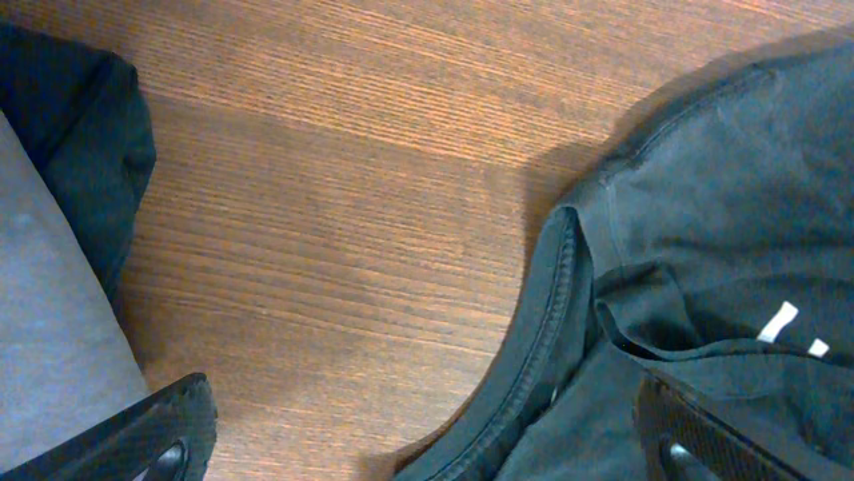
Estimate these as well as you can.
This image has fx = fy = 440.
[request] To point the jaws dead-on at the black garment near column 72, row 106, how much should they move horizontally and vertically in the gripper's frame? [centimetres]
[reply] Left by 13.9 centimetres; up by 4.6 centimetres
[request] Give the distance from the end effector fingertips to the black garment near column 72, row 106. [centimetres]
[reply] Roughly 18.0 centimetres
